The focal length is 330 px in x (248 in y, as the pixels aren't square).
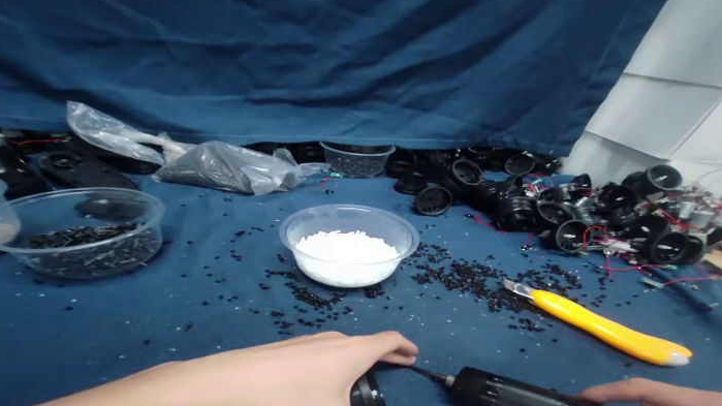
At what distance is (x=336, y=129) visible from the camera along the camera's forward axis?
2.144 ft

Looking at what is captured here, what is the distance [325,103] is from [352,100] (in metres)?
0.05

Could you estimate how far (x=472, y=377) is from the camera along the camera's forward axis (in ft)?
0.66

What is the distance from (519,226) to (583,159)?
37.7cm

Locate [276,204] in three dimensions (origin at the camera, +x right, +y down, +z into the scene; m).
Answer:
(-0.123, 0.006, 0.496)

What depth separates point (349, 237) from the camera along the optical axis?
387 mm

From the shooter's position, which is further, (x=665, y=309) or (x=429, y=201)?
(x=429, y=201)

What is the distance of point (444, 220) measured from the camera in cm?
49.7

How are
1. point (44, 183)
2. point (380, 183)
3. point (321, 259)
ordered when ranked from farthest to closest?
point (380, 183) → point (44, 183) → point (321, 259)

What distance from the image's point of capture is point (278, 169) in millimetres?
501

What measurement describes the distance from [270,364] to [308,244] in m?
0.22

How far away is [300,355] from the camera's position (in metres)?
0.16

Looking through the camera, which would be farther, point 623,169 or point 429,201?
point 623,169

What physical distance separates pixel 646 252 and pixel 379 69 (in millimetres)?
546

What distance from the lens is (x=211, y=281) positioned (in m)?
0.32

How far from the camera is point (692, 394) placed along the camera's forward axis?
0.14m

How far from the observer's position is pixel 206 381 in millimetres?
123

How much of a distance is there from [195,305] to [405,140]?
526 mm

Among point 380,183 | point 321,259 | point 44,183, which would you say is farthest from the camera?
point 380,183

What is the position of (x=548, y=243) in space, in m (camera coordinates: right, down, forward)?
(0.267, 0.076, 0.455)

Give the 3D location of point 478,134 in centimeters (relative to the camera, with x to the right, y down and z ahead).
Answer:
(22.7, -17.0, 68.0)

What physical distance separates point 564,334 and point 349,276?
22.2 cm

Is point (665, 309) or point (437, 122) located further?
point (437, 122)
